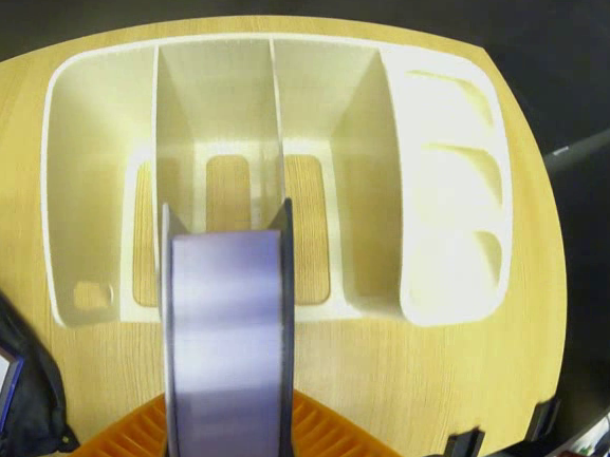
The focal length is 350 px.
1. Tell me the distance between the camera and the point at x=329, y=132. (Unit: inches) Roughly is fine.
approximately 14 inches
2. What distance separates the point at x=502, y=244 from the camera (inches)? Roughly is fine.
approximately 9 inches
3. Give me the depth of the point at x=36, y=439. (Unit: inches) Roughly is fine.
approximately 9 inches
